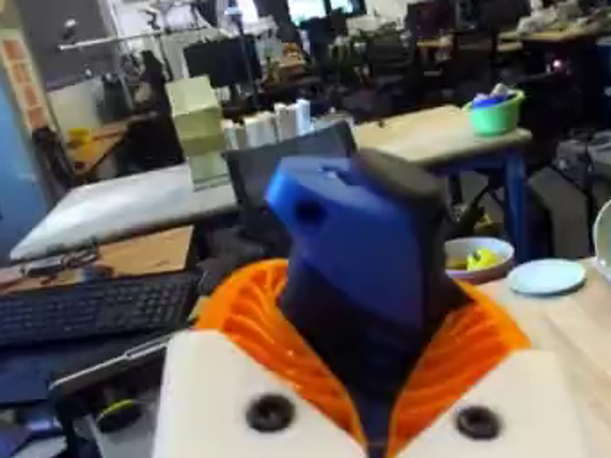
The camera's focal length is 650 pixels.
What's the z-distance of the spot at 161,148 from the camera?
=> 5.00 meters
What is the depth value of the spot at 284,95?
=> 5.03 meters
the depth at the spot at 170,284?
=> 1.20 meters
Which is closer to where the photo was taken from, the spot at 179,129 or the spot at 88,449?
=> the spot at 88,449
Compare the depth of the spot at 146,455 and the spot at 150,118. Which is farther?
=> the spot at 150,118
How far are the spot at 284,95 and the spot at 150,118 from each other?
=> 1.02 meters
